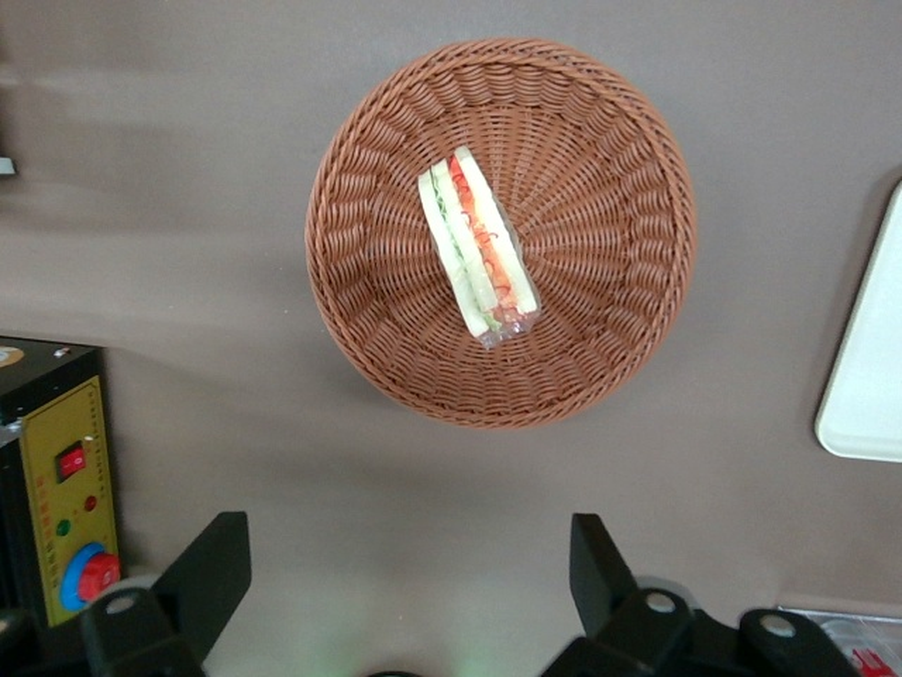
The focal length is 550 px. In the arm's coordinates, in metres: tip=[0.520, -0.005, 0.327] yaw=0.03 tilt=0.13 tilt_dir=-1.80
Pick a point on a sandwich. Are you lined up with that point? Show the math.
Sandwich: pixel (479, 247)
Going straight down, the gripper lands at: (450, 302)
Offset right in the image ~ 0.024 m
Offset up in the image ~ 0.055 m
Image right, in the arm's axes = (cos(yaw), sin(yaw)) = (cos(0.03), sin(0.03)) = (1.000, 0.030)
Image up, in the arm's axes = (-sin(yaw), cos(yaw)) = (-0.030, 1.000)
Move = offset right * image right + offset up * image up = 0.024 * (1.000, 0.030) + 0.055 * (-0.030, 1.000) = (0.022, 0.056) m
New position = tip + move = (0.520, -0.005) + (0.022, 0.056) = (0.542, 0.051) m
Distance to move = sqrt(0.022**2 + 0.056**2) = 0.060 m
Lined up (within 0.02 m)? 0.060 >= 0.02, so no
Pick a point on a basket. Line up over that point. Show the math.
Basket: pixel (369, 346)
Going straight down, the gripper lands at: (450, 302)
Offset right in the image ~ -0.066 m
Offset up in the image ~ -0.032 m
Image right, in the arm's axes = (cos(yaw), sin(yaw)) = (cos(0.03), sin(0.03)) = (1.000, 0.030)
Image up, in the arm's axes = (-sin(yaw), cos(yaw)) = (-0.030, 1.000)
Move = offset right * image right + offset up * image up = -0.066 * (1.000, 0.030) + (-0.032) * (-0.030, 1.000) = (-0.065, -0.034) m
New position = tip + move = (0.520, -0.005) + (-0.065, -0.034) = (0.455, -0.039) m
Distance to move = sqrt((-0.065)**2 + (-0.034)**2) = 0.073 m
Lined up before the move (within 0.02 m)? 0.073 >= 0.02, so no
